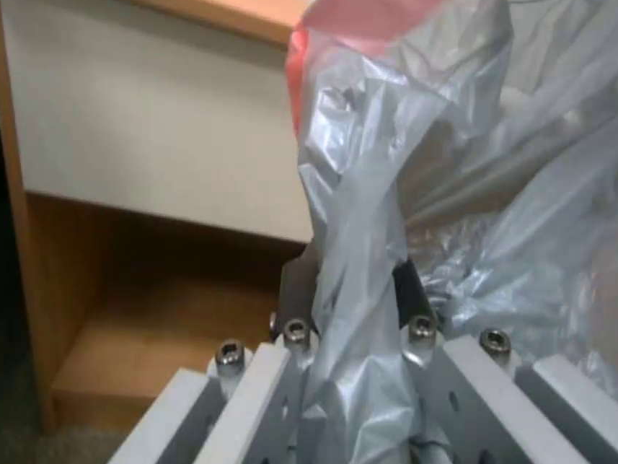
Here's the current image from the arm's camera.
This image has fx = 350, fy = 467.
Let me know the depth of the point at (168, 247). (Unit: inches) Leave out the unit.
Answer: 26.1
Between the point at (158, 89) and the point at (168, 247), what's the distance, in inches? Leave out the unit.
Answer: 15.5
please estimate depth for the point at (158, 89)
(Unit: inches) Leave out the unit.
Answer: 12.3
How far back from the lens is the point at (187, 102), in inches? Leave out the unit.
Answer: 12.5
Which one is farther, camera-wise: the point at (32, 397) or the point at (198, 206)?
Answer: point at (32, 397)
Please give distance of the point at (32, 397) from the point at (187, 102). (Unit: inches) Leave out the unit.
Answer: 16.1
